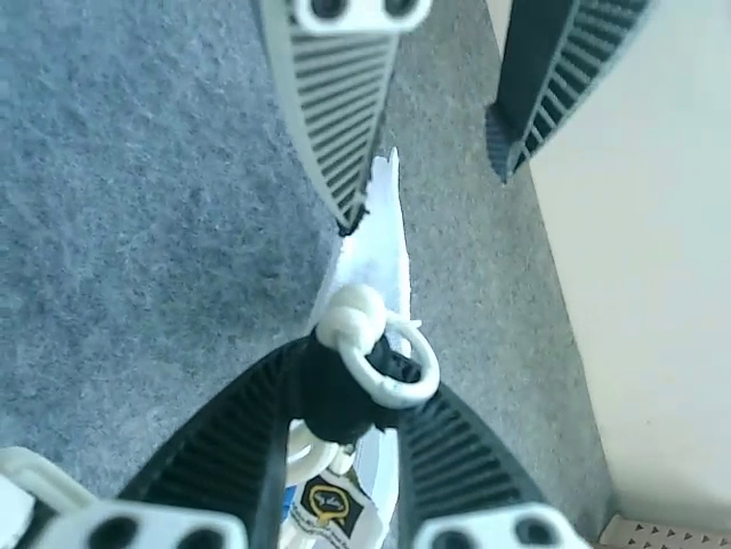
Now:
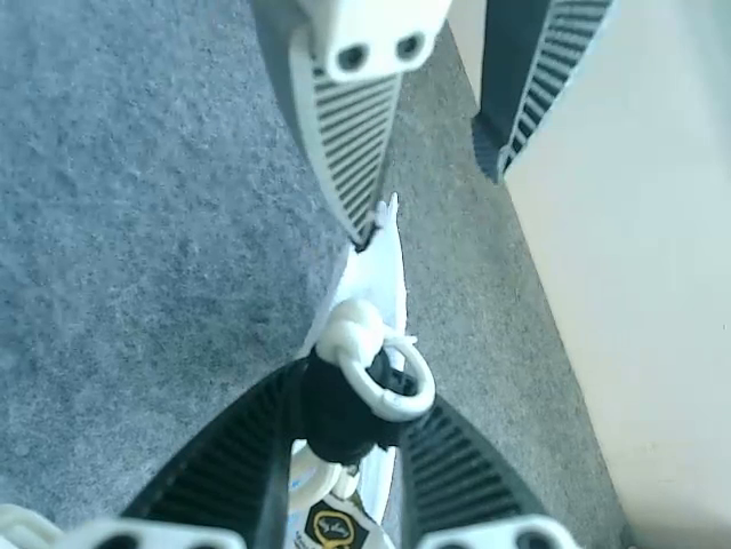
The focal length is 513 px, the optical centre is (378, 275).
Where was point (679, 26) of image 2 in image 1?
out of view
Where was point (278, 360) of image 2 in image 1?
[286, 317]
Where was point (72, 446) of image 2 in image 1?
[79, 390]
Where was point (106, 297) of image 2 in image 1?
[116, 243]
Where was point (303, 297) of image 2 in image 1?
[313, 254]
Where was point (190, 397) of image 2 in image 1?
[197, 348]
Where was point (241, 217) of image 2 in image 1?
[255, 168]
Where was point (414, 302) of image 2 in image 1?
[423, 265]
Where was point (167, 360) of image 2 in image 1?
[175, 310]
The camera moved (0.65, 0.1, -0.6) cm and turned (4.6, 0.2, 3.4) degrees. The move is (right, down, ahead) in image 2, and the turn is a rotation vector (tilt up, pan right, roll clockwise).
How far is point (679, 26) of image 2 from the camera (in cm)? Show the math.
Same point in image 1: out of view, so can't triangulate
Depth by eye ≈ 44.3 cm
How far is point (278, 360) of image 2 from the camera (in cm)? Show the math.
Same point in image 1: (286, 317)
Lens distortion: small
Without the rotation = (286, 317) rotated by (-4.6, -0.2, -3.4) degrees = (287, 364)
Parallax in x = 287 − 278 = 9 px, too small to triangulate
Depth by eye ≈ 32.0 cm
